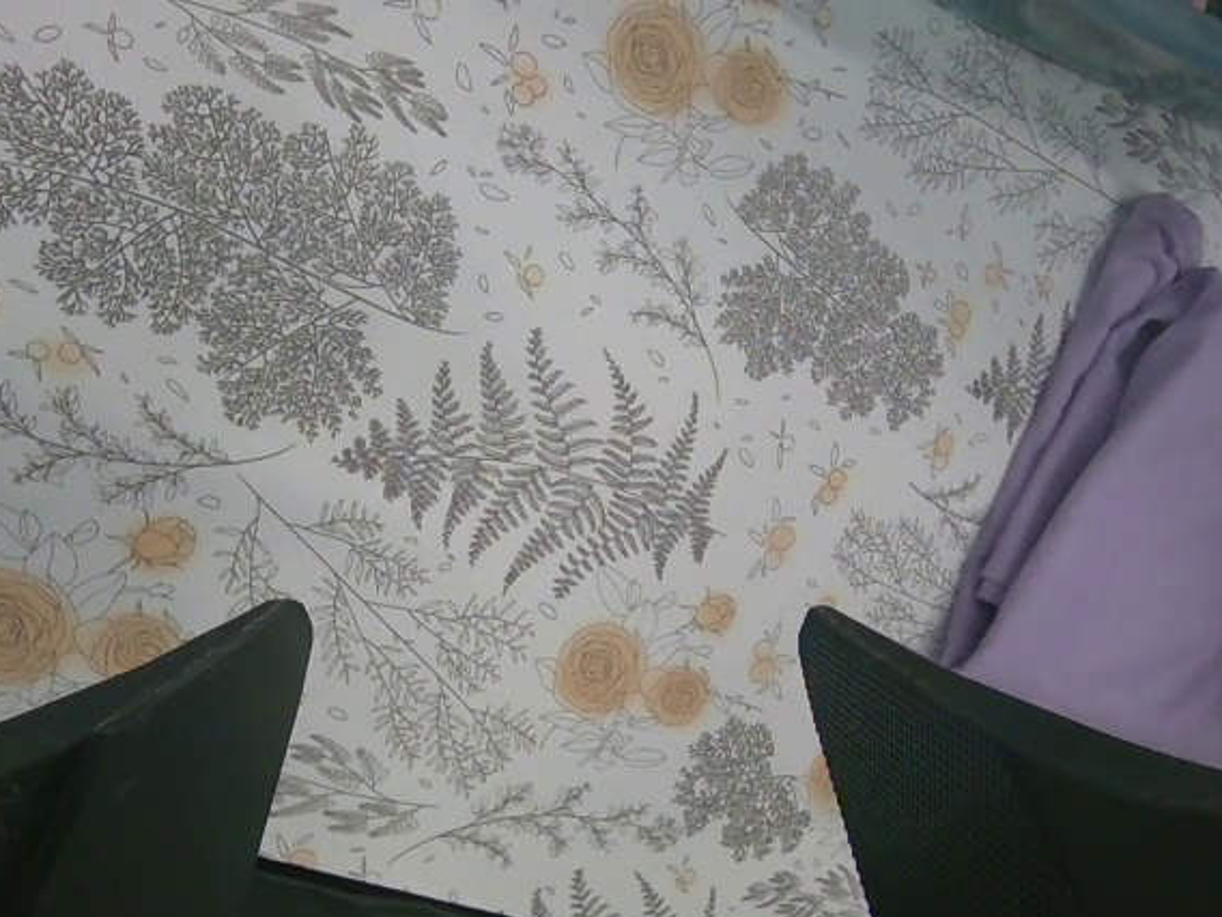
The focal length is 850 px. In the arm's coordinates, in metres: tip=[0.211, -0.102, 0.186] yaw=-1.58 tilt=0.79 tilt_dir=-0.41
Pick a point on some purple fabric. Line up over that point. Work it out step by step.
Purple fabric: at (1111, 582)
Going straight down, the gripper lands at: (380, 499)
Offset right in the picture ≈ 0.346 m
Offset up in the picture ≈ -0.051 m
Picture right, in the arm's axes = (cos(yaw), sin(yaw)) = (cos(-1.58), sin(-1.58)) = (-0.009, -1.000)
Picture up, in the arm's axes = (-sin(yaw), cos(yaw)) = (1.000, -0.009)
Move = offset right * picture right + offset up * picture up = 0.346 * (-0.009, -1.000) + (-0.051) * (1.000, -0.009) = (-0.054, -0.346) m
New position = tip + move = (0.211, -0.102) + (-0.054, -0.346) = (0.157, -0.448) m
Length of the move = sqrt((-0.054)^2 + (-0.346)^2) = 0.350 m
Lined up already (within 0.02 m)? 0.350 >= 0.02, so no
